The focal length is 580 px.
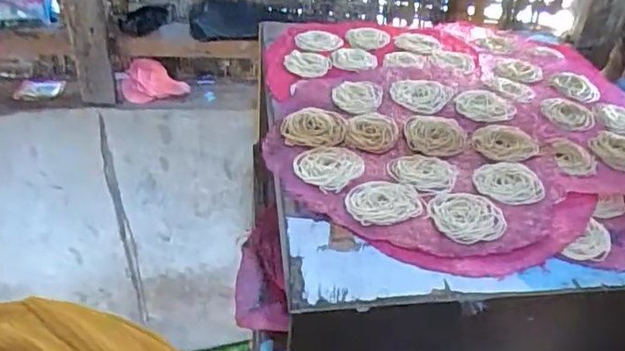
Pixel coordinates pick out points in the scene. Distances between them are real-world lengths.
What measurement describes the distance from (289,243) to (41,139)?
79.9cm

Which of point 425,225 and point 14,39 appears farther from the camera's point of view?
point 14,39

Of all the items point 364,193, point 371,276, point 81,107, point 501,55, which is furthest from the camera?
point 81,107

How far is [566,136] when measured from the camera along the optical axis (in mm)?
737

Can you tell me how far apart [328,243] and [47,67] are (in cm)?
87.4

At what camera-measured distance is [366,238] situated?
0.57m

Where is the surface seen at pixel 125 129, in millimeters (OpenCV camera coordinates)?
(-368, -92, 1176)

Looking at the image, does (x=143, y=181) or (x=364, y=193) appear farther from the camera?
(x=143, y=181)

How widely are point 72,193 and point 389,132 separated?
2.553 feet

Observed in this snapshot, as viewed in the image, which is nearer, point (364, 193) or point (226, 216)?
point (364, 193)

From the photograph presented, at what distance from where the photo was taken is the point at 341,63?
0.87m

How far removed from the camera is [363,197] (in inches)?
24.06

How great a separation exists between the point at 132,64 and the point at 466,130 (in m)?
0.75

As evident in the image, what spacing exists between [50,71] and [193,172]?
1.128ft

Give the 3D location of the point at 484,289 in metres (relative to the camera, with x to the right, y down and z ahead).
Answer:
(0.160, 0.106, 0.533)

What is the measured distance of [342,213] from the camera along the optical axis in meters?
0.60

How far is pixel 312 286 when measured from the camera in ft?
1.70

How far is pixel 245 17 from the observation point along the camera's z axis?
1.17 m

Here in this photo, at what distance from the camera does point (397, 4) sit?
4.029 ft

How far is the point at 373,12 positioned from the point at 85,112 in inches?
24.01

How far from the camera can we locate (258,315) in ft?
2.53

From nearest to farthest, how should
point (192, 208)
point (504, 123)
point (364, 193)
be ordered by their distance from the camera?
point (364, 193) → point (504, 123) → point (192, 208)

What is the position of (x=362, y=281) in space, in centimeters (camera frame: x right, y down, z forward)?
(4.5, 9.6, 52.8)
